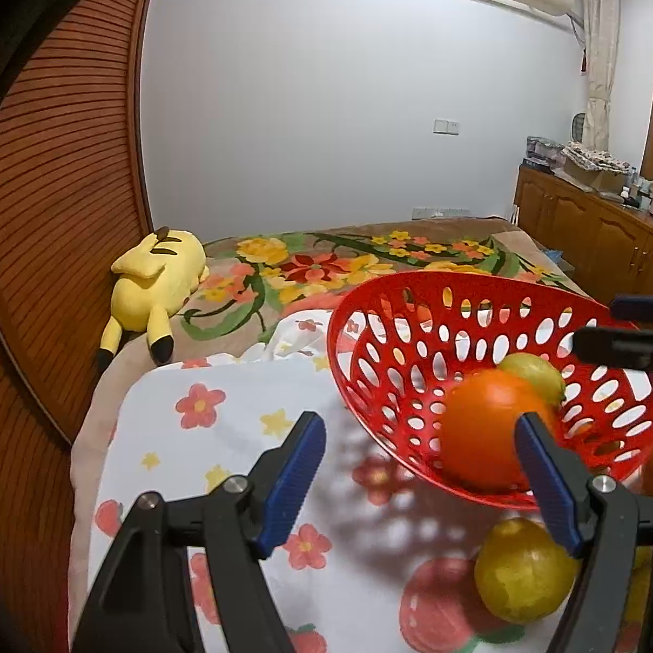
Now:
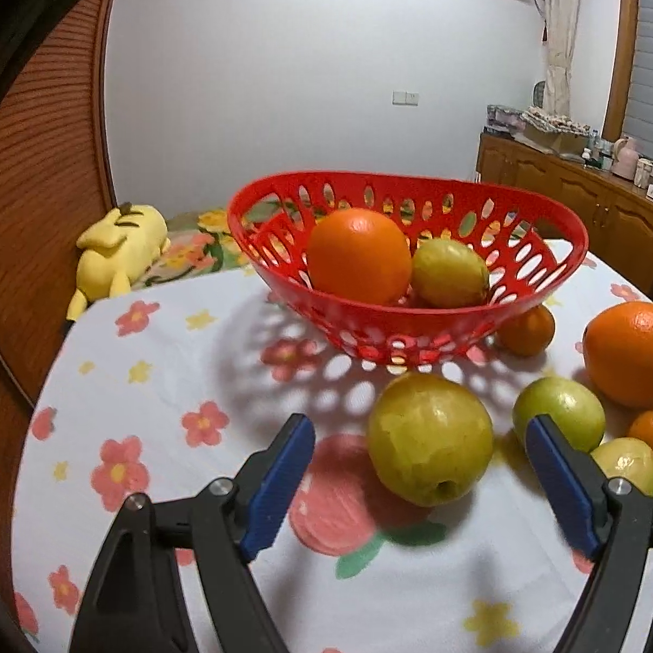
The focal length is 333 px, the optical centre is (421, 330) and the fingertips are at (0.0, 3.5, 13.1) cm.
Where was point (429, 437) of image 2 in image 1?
[536, 588]
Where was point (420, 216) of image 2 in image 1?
[498, 319]
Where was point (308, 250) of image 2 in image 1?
[392, 367]
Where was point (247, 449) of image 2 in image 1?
[354, 574]
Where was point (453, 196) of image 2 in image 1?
[531, 300]
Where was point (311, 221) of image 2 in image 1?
[393, 331]
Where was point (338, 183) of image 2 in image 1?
[418, 285]
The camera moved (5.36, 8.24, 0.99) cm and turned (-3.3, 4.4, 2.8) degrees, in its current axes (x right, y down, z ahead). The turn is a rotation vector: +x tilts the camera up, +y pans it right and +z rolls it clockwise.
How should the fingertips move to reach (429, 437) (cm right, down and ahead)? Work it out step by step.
Same point in image 1: (536, 588)
Lens distortion: too large to triangulate
Depth by eye ≈ 13.3 cm
Right of the camera ≈ 0.3 cm
Down from the camera ≈ 4.5 cm
From the fingertips = (right, down, depth) - fingertips = (0.3, 4.5, 13.3) - (0.0, 3.5, 13.1) = (0.3, 1.0, 0.2) cm
Between the fingers? maybe
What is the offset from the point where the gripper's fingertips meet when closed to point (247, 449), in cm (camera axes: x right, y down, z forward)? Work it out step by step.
Same point in image 1: (354, 574)
Lens distortion: too large to triangulate
Depth by eye ≈ 16.8 cm
Right of the camera ≈ -10.2 cm
Down from the camera ≈ 7.0 cm
From the fingertips = (right, down, depth) - fingertips = (-10.2, 7.0, 16.8) - (0.0, 3.5, 13.1) = (-10.2, 3.5, 3.7) cm
Between the fingers? no
